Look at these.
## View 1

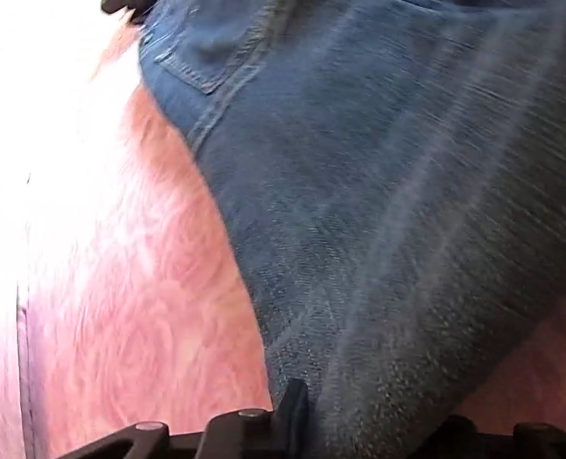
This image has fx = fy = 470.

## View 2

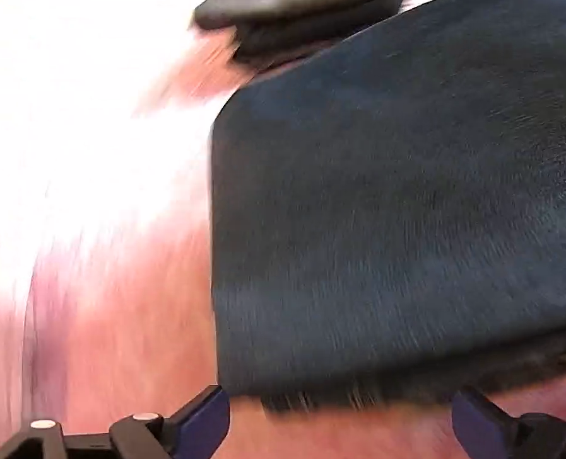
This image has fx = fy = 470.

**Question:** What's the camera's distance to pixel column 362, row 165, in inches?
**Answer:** approx. 9.4 in

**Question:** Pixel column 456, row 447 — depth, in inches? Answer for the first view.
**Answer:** approx. 3.2 in

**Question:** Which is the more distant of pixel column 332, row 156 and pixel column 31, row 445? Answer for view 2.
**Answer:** pixel column 332, row 156

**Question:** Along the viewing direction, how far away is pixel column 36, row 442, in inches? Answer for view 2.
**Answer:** approx. 3.2 in

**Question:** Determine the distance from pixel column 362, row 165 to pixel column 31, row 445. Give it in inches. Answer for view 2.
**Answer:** approx. 7.8 in

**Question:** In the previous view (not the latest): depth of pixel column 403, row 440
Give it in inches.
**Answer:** approx. 3.7 in

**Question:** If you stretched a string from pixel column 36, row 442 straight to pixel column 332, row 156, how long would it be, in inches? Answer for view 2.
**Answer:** approx. 8.0 in

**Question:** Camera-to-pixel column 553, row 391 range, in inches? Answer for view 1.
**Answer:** approx. 4.8 in

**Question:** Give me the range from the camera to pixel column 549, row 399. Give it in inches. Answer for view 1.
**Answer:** approx. 4.8 in

